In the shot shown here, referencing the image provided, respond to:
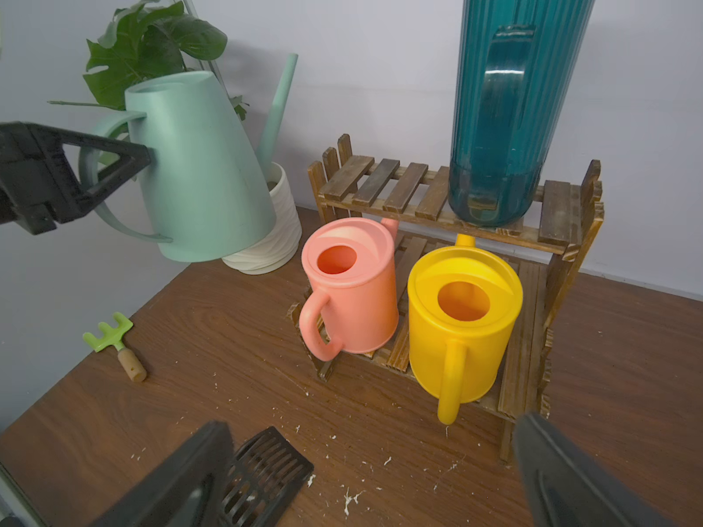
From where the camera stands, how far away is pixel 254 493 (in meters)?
0.382

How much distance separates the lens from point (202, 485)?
8.3 centimetres

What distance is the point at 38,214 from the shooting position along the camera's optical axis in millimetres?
230

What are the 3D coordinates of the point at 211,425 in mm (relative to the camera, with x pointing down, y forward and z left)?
(44, 88, 41)

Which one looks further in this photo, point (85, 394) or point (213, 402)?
point (85, 394)

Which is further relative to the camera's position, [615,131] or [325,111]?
[325,111]

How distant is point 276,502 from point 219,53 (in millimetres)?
671

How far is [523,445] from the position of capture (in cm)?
8.6

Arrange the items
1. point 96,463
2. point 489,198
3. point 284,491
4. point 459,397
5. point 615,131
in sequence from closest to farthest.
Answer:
point 459,397 → point 489,198 → point 284,491 → point 615,131 → point 96,463

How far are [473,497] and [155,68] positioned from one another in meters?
0.738

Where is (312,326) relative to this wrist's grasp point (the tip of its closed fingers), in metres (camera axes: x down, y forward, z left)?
(0.004, 0.183, 0.040)

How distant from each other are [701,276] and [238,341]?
2.730ft

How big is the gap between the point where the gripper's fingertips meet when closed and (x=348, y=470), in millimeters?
374

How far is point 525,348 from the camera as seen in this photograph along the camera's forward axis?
316mm

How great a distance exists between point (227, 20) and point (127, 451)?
744 millimetres

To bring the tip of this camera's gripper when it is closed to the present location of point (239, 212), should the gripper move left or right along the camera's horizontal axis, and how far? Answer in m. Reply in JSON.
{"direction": "left", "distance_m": 0.137}

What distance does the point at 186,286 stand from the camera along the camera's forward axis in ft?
2.361

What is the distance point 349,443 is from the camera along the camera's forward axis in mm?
424

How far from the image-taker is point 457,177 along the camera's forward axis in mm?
258

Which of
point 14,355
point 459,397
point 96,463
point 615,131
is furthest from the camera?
point 14,355

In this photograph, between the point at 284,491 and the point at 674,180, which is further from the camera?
the point at 674,180

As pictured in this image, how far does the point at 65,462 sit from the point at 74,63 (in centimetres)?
60.4

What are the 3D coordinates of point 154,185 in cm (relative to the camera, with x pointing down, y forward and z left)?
(-7.8, 32.5, 21.0)

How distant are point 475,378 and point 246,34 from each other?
70.1 centimetres

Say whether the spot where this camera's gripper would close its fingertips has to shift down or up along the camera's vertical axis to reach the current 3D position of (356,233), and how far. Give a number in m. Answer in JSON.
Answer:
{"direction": "up", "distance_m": 0.079}

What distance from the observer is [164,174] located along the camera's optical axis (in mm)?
319

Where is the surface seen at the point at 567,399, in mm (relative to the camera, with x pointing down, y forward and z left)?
(183, 410, -311)
